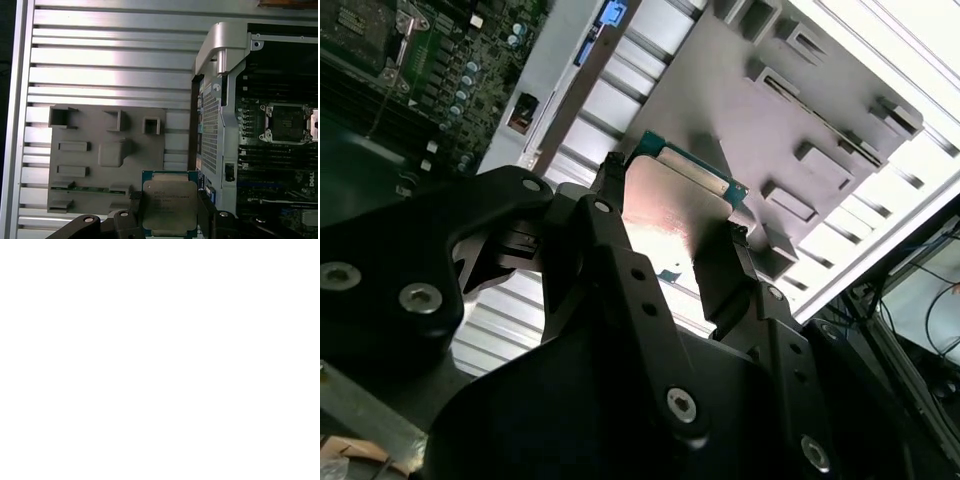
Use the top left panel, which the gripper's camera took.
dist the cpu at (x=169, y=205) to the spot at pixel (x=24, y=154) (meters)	0.362
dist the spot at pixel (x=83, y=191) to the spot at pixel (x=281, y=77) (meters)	0.421
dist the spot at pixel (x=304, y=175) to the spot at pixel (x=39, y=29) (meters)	0.589
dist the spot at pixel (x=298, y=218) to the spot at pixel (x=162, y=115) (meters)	0.317
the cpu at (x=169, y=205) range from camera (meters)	0.151
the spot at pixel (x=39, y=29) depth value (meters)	0.399
